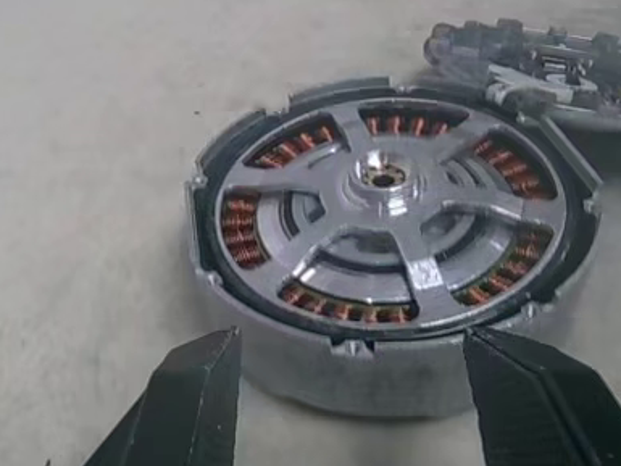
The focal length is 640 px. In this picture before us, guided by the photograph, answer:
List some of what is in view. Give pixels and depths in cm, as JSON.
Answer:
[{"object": "grey spoked rotor", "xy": [389, 213], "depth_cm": 14.9}]

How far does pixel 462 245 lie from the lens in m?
0.143

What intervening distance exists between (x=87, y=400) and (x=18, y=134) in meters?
0.132

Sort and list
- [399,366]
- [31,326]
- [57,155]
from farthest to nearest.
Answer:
[57,155] > [31,326] > [399,366]

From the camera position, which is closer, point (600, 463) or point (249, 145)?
point (600, 463)

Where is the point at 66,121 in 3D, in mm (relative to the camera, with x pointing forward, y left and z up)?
(241, 91, 41)

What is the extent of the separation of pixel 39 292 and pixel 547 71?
0.516ft

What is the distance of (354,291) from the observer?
0.135 metres

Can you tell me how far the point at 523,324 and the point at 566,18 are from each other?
17.5 centimetres

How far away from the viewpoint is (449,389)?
129 mm

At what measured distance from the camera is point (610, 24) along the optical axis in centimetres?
25.1

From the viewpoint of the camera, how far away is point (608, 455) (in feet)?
0.211

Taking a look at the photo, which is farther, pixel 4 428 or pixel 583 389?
pixel 4 428

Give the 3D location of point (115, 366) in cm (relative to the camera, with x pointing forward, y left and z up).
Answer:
(15.1, 4.7, -3.3)

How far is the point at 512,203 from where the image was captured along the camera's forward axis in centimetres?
14.8

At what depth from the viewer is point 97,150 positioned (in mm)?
225

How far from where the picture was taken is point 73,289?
17.3 cm

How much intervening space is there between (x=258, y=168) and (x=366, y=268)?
0.044 m
